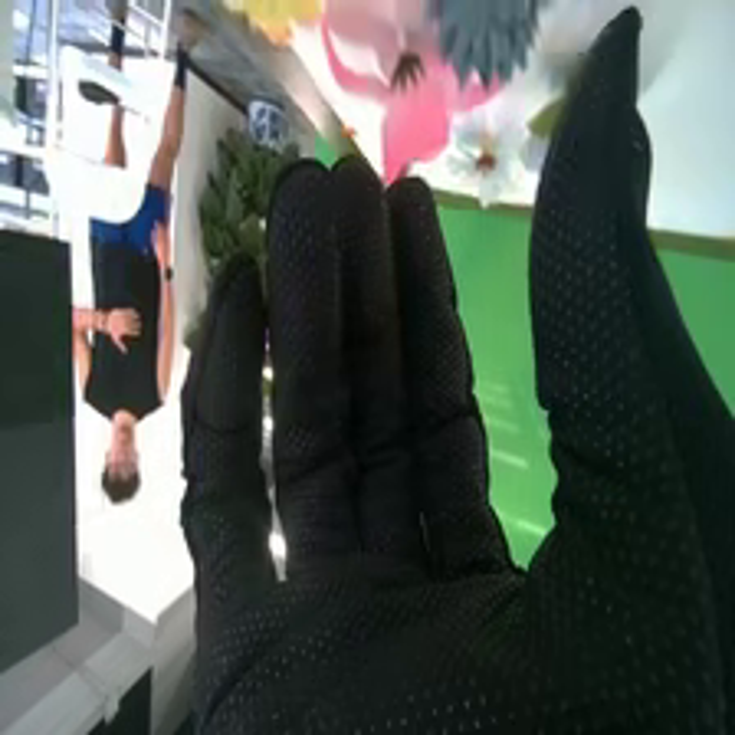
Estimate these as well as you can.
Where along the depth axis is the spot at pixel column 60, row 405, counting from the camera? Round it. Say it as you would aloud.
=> fifty-seven centimetres
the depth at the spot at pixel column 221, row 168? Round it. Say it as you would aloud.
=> two hundred eighty-one centimetres
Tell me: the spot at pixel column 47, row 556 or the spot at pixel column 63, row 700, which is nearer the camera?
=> the spot at pixel column 47, row 556
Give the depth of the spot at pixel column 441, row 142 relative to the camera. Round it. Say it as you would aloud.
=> sixteen centimetres
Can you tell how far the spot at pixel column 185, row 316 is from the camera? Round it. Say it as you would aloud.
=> two hundred eighty-one centimetres
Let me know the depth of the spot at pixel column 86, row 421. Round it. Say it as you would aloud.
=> two hundred eighty-six centimetres
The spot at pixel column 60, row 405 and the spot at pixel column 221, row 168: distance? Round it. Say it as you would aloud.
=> two hundred forty-nine centimetres
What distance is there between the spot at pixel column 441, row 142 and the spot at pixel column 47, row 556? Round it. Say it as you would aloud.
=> sixty-nine centimetres
